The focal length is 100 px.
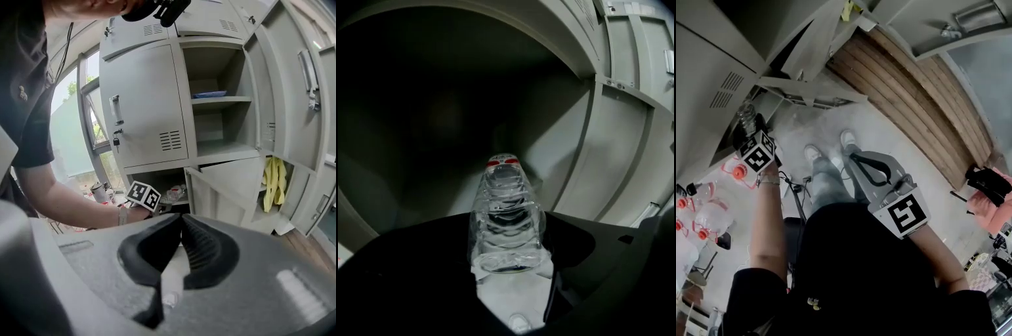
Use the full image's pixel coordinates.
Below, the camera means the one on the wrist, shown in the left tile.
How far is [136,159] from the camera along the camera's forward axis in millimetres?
375

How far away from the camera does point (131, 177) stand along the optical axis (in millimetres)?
432

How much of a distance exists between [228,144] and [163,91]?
40.1cm

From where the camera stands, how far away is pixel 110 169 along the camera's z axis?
1.41 m

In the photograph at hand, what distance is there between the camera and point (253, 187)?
349mm

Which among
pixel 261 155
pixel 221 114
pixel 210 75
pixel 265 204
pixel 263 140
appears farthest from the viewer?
pixel 221 114

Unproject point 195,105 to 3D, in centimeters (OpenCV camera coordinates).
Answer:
(10.9, -25.9, 36.1)

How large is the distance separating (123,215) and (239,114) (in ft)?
2.15

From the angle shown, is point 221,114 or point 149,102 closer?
point 149,102

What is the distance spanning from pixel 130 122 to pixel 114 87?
152 millimetres

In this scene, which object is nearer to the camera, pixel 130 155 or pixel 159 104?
pixel 159 104

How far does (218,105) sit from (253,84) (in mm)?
199

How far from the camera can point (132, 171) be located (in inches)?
15.68

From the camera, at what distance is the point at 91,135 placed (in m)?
1.15

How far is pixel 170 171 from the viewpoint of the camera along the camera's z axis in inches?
32.53

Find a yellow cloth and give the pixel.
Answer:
(273, 180)

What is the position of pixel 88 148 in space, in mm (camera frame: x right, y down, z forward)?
(-1079, -261, 1167)

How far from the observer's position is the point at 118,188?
4.492ft
